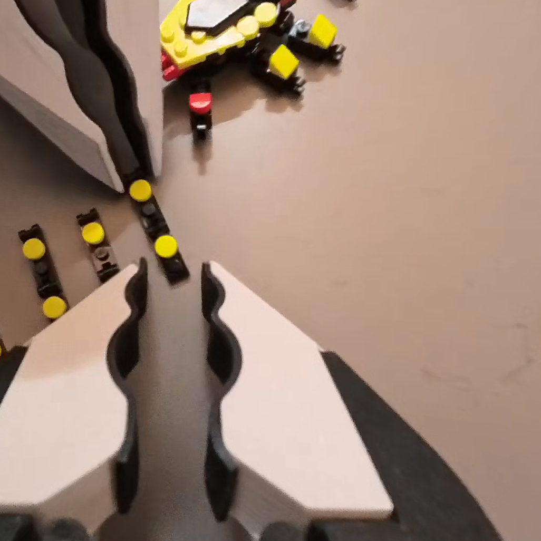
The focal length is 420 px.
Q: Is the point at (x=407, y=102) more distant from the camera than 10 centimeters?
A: yes
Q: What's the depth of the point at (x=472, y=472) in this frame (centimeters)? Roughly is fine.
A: About 15 centimeters.
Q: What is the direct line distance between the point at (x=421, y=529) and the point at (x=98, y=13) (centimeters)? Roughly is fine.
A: 15 centimeters
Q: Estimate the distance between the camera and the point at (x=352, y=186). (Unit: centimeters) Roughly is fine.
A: The camera is 17 centimeters from the point at (x=352, y=186).
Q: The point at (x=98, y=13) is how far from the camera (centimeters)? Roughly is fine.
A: 12 centimeters or so.
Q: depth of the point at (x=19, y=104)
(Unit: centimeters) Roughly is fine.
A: It's 12 centimeters away.
